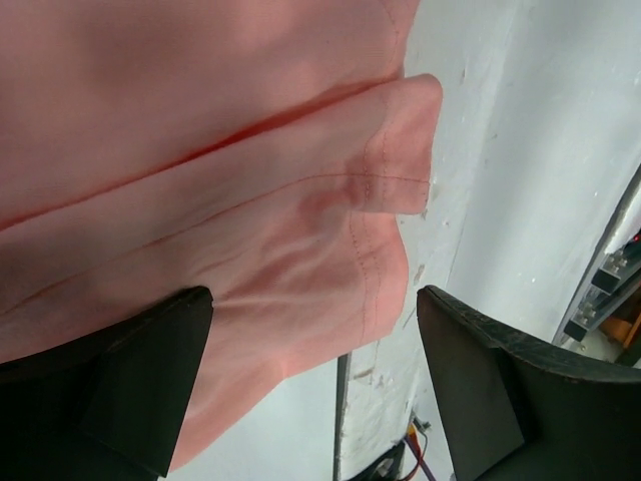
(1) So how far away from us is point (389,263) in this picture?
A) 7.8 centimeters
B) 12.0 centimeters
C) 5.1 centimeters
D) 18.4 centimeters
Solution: D
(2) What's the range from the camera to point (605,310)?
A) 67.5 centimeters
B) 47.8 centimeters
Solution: A
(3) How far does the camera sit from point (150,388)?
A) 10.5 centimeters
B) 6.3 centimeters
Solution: A
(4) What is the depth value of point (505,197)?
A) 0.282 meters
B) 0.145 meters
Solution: A
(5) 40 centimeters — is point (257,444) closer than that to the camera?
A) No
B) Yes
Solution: B
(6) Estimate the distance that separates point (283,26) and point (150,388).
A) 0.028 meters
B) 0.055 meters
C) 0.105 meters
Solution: C
